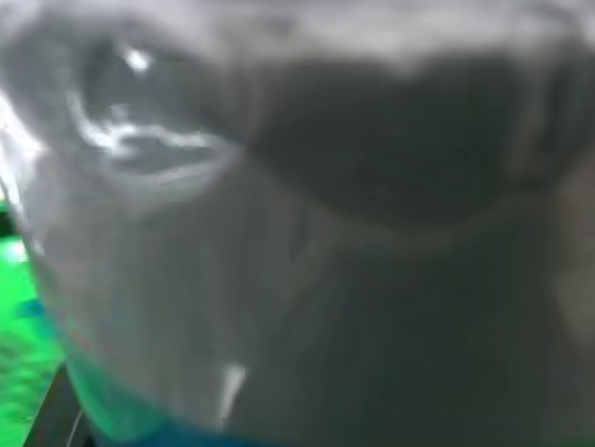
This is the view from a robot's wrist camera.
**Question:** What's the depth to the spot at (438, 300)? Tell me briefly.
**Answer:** Somewhere near 7.9 cm.

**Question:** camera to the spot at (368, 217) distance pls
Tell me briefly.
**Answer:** Somewhere near 8.8 cm.

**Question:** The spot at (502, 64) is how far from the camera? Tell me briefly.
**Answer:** 10.1 cm from the camera.

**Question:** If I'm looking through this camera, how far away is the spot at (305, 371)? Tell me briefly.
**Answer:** 7.5 cm, roughly.

